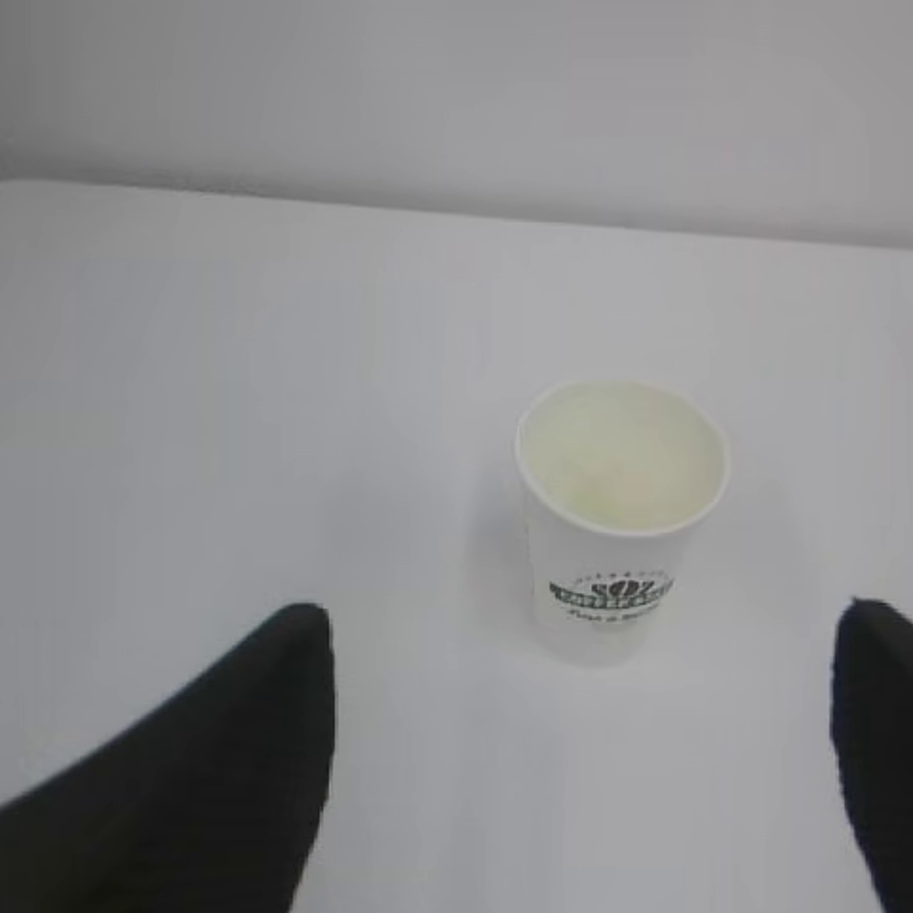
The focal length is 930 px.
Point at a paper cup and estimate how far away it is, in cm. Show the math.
Pixel: (624, 465)
Endpoints: (614, 380), (642, 637)
Size in pixels = √((642 − 614)² + (637 − 380)²) = 259 px
Physical size ≈ 12.0 cm
Distance = focal length × physical size ÷ size in pixels = 930 × 12.0 ÷ 259 = 43.1 cm
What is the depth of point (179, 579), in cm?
45.5
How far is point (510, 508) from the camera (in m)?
0.509
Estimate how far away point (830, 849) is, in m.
0.389
